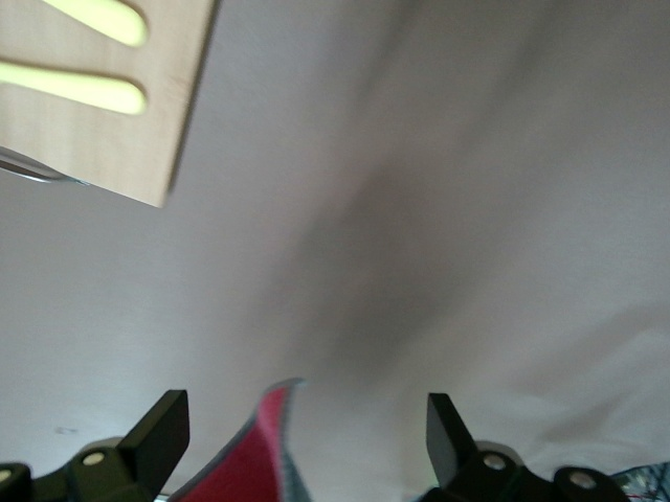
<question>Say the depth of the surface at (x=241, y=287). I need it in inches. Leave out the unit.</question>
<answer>16.4</answer>
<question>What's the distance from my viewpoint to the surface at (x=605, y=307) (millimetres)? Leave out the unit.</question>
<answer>435</answer>
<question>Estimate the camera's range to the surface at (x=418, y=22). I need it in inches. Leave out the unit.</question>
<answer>10.4</answer>
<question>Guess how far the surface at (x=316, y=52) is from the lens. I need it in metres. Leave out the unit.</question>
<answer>0.276</answer>
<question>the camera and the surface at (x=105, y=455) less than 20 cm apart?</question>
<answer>yep</answer>
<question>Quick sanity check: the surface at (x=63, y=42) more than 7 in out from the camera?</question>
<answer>yep</answer>
